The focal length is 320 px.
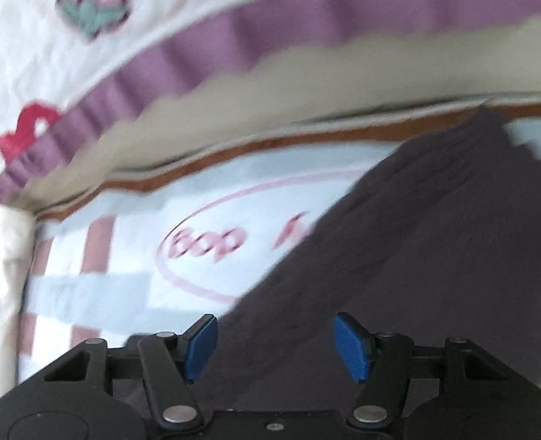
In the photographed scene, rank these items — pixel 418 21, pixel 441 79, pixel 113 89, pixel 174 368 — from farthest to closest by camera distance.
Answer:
1. pixel 113 89
2. pixel 441 79
3. pixel 418 21
4. pixel 174 368

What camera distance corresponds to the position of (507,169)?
149 millimetres

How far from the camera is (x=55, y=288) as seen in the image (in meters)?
0.311

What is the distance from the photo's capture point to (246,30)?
191 mm

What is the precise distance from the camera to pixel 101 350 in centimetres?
7.5

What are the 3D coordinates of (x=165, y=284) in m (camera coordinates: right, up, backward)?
(-0.081, -0.048, -0.229)

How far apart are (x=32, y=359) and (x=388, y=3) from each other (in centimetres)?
51.1

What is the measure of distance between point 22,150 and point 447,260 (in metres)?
0.447

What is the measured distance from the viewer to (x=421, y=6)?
0.488 ft

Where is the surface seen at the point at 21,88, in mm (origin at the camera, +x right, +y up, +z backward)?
(-244, 136, -221)

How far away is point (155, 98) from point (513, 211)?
282 millimetres

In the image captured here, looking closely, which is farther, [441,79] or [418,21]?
[441,79]

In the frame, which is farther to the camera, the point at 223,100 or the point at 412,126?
the point at 223,100

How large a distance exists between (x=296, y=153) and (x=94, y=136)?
22.6cm

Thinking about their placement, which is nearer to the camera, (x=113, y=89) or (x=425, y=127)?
(x=425, y=127)

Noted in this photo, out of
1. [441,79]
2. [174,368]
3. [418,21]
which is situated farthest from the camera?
[441,79]

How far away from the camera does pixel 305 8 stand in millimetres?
170

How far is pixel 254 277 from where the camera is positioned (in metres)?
0.195

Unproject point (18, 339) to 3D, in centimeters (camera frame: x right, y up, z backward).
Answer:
(-36.8, -16.4, -32.7)

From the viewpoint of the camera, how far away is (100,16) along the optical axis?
0.172 meters

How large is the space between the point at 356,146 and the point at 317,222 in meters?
0.059

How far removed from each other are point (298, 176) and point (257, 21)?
112 millimetres

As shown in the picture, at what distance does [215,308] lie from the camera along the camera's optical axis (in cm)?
20.0
